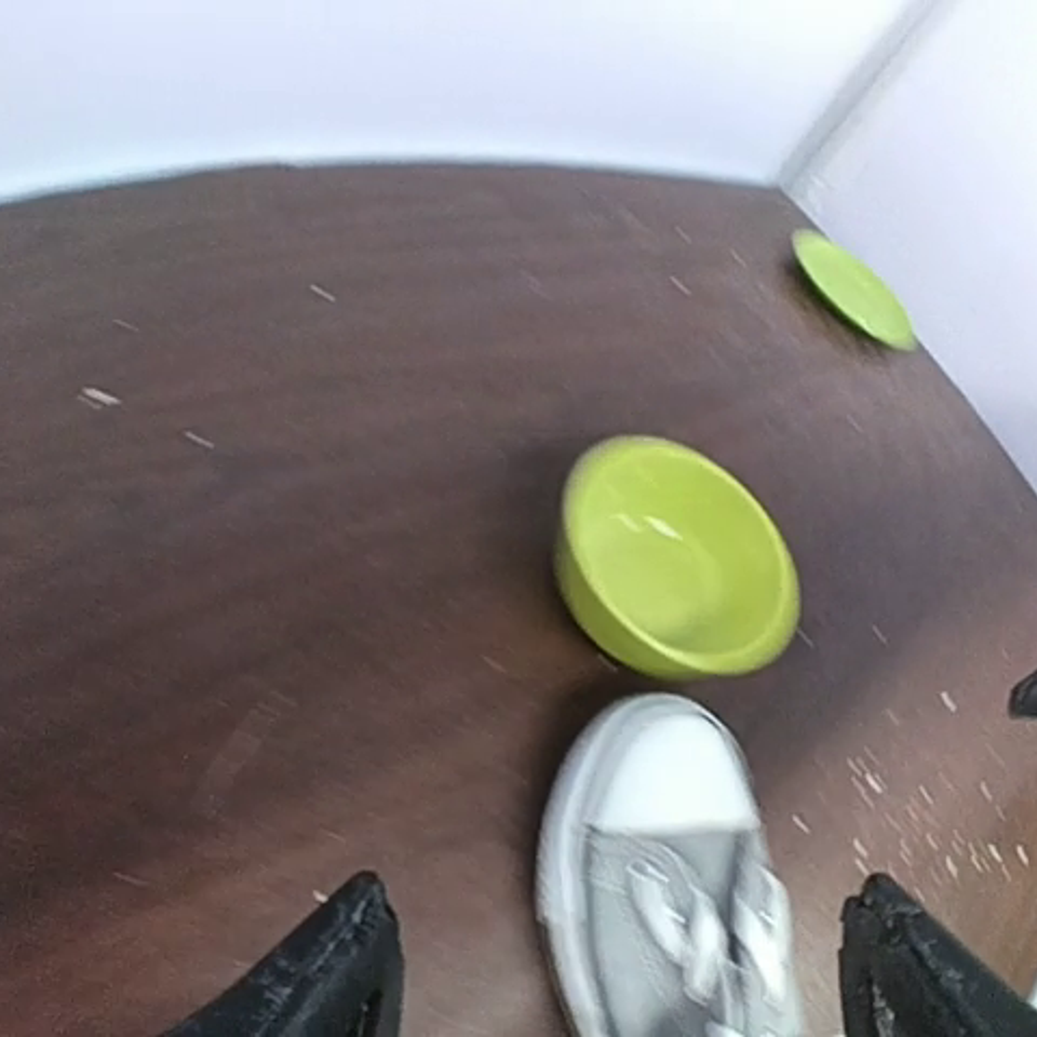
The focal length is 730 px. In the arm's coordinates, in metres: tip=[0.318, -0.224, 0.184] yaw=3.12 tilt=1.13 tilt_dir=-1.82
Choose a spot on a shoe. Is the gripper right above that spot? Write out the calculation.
Shoe: pixel (666, 919)
Spot straight below the gripper: (401, 964)
Error right in the picture ≈ 0.082 m
Error up in the picture ≈ 0.022 m
Picture right, in the arm's axes = (cos(yaw), sin(yaw)) = (cos(3.12), sin(3.12)) = (-1.000, 0.022)
Picture up, in the arm's axes = (-sin(yaw), cos(yaw)) = (-0.022, -1.000)
Move = error right × picture right + error up × picture up = 0.082 × (-1.000, 0.022) + 0.022 × (-0.022, -1.000) = (-0.082, -0.020) m
New position = tip + move = (0.318, -0.224) + (-0.082, -0.020) = (0.236, -0.244) m
Distance to move = √((-0.082)² + (-0.020)²) = 0.084 m
Lined up (within 0.02 m)? 0.084 ≥ 0.02, so no
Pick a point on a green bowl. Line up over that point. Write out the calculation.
Green bowl: pixel (675, 567)
Spot straight below the gripper: (401, 964)
Error right in the picture ≈ 0.104 m
Error up in the picture ≈ 0.194 m
Picture right, in the arm's axes = (cos(yaw), sin(yaw)) = (cos(3.12), sin(3.12)) = (-1.000, 0.022)
Picture up, in the arm's axes = (-sin(yaw), cos(yaw)) = (-0.022, -1.000)
Move = error right × picture right + error up × picture up = 0.104 × (-1.000, 0.022) + 0.194 × (-0.022, -1.000) = (-0.108, -0.192) m
New position = tip + move = (0.318, -0.224) + (-0.108, -0.192) = (0.210, -0.416) m
Distance to move = √((-0.108)² + (-0.192)²) = 0.220 m
Lined up before the move (within 0.02 m)? 0.220 ≥ 0.02, so no
